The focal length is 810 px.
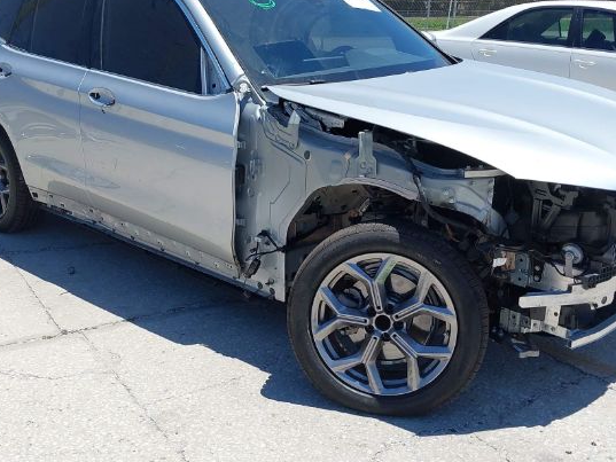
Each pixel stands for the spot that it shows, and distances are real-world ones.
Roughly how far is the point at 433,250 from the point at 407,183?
0.29 m

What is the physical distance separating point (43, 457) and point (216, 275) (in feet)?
4.36

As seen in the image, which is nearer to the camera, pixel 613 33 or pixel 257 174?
pixel 257 174

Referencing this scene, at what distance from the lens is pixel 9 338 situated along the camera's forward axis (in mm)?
4293

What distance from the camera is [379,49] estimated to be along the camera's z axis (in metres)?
4.63

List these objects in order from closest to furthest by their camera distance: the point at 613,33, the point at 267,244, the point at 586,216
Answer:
1. the point at 586,216
2. the point at 267,244
3. the point at 613,33

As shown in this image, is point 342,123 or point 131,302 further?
point 131,302

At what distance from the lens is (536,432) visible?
3.54 m

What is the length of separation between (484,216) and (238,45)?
1.59m

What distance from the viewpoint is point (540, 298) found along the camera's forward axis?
3.22m

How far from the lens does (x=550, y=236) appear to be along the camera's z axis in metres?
3.29

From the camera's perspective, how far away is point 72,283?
507 cm

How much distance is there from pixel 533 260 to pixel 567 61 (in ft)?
21.7

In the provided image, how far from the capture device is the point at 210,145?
3.92 meters

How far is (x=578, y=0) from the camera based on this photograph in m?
9.57

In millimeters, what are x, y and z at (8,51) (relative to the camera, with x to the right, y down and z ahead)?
(-2041, -1227, 5370)

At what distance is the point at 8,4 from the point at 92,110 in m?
1.61

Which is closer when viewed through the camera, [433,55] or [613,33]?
[433,55]

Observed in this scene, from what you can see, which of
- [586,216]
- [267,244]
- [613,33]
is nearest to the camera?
[586,216]

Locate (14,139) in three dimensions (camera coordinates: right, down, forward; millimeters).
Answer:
(-1970, -615, 5306)

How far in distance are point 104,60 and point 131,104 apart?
48 centimetres

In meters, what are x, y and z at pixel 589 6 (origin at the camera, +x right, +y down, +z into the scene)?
(3.17, -2.54, 9.21)

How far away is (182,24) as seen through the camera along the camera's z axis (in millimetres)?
4222
